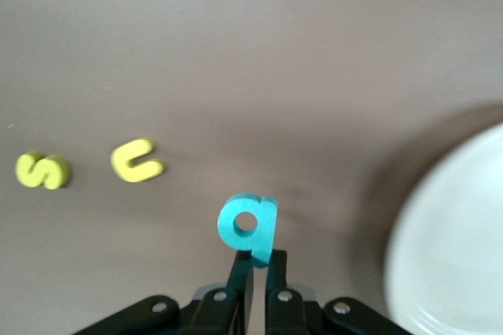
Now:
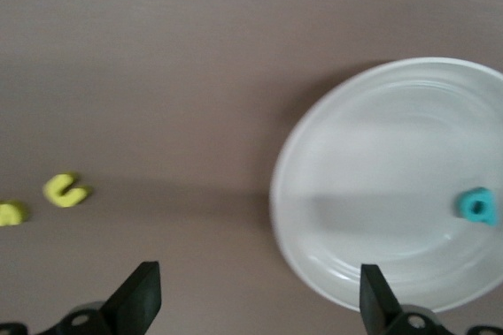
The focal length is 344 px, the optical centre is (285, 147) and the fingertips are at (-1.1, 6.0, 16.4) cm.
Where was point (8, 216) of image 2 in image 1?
[44, 176]
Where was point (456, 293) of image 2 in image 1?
out of view
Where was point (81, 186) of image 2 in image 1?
[157, 160]
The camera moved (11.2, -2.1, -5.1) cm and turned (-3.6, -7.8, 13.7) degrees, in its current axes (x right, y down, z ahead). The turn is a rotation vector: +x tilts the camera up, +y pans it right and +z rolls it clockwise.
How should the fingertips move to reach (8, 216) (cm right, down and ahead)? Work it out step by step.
Same point in image 1: (44, 176)
Lens distortion: small
Corrected for the turn = (44, 176) rotated by (3.6, 7.8, -13.7) degrees = (119, 199)
Parallax in x = 119 - 8 = 111 px
Pixels from centre = 119 - 285 = -166 px
Depth = (focal length * move right - pixels from centre * move ahead) / parallax = (344 * 11.2 - (-166) * (-5.1)) / 111 = (3852.8 - 846.6) / 111 = 3006.2 / 111 = 27.1 cm
Right of the camera ~ -22.2 cm
Down from the camera ~ 5.6 cm
Offset = (right, down, depth) - fingertips = (-22.2, 5.6, 27.1) - (-1.1, 6.0, 16.4) = (-21.1, -0.4, 10.7) cm
If I closed now, would that point be between the fingertips? no
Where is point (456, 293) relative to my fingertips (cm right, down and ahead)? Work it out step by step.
Same point in image 1: out of view, so can't triangulate
Estimated depth ~ 27.1 cm
Right of the camera ~ 13.6 cm
Down from the camera ~ 11.7 cm
Offset = (right, down, depth) - fingertips = (13.6, 11.7, 27.1) - (-1.1, 6.0, 16.4) = (14.7, 5.7, 10.7) cm
If I closed now, would that point be between the fingertips? no
